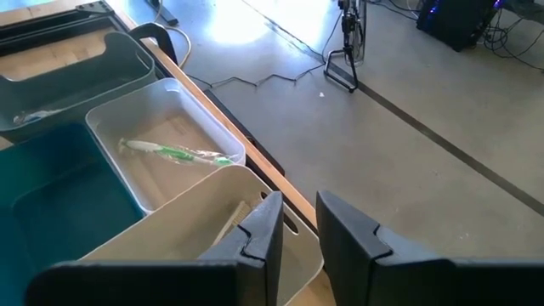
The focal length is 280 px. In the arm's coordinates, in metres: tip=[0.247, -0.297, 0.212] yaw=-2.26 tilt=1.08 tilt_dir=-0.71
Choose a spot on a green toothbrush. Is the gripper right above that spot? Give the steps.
Green toothbrush: pixel (179, 153)
Spot straight below the gripper: below the image
Error right in the image ≈ -0.133 m
Error up in the image ≈ 0.178 m
Image right, in the arm's axes = (cos(yaw), sin(yaw)) = (cos(-2.26), sin(-2.26)) = (-0.636, -0.772)
Image up, in the arm's axes = (-sin(yaw), cos(yaw)) = (0.772, -0.636)
Move = error right × image right + error up × image up = -0.133 × (-0.636, -0.772) + 0.178 × (0.772, -0.636) = (0.222, -0.011) m
Target = tip + move = (0.247, -0.297) + (0.222, -0.011) = (0.469, -0.308) m
Length of the move = √(0.222² + (-0.011)²) = 0.222 m
Lined up (within 0.02 m)? 0.222 ≥ 0.02, so no
